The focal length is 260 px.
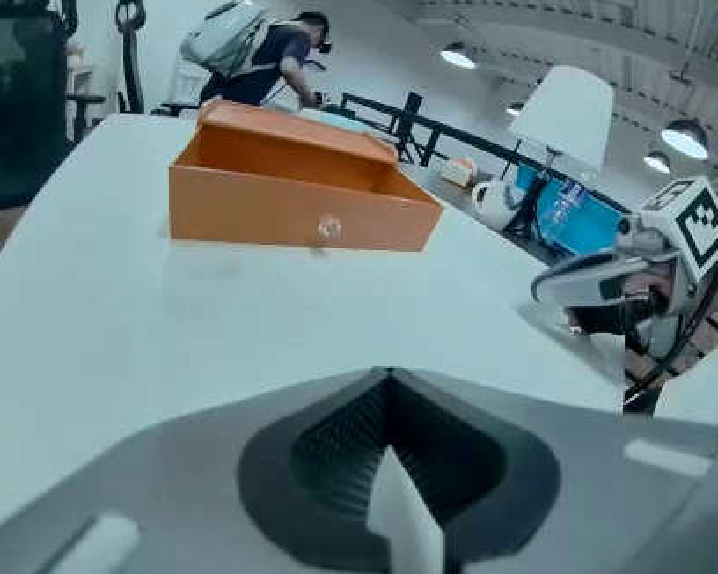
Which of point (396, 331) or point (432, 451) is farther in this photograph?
point (396, 331)

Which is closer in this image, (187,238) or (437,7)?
(187,238)

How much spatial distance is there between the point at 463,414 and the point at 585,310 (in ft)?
0.84

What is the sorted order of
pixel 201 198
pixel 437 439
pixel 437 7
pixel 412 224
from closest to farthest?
pixel 437 439, pixel 201 198, pixel 412 224, pixel 437 7

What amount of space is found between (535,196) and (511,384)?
509 mm

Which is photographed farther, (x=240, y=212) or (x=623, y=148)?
(x=623, y=148)

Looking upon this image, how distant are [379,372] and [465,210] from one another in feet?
1.81

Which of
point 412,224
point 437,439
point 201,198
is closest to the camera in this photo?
point 437,439

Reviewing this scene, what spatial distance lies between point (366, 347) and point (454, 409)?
0.10 meters

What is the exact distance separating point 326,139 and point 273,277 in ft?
0.73

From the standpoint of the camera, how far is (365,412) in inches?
3.62

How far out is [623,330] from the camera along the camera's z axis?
0.661ft

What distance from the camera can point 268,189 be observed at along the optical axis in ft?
0.64

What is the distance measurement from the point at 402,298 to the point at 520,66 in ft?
19.21

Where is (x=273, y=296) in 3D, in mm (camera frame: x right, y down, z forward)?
(-60, 8, 186)

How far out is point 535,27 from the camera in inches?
83.19

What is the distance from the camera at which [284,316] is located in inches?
6.92

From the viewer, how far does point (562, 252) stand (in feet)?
1.74

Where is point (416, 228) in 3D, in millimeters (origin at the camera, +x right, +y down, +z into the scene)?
(61, -62, 272)

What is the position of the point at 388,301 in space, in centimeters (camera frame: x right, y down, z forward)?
(2.3, 1.3, 21.7)

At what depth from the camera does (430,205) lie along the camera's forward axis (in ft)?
0.84

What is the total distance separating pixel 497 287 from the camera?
0.952 ft

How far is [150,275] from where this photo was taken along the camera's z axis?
0.527ft
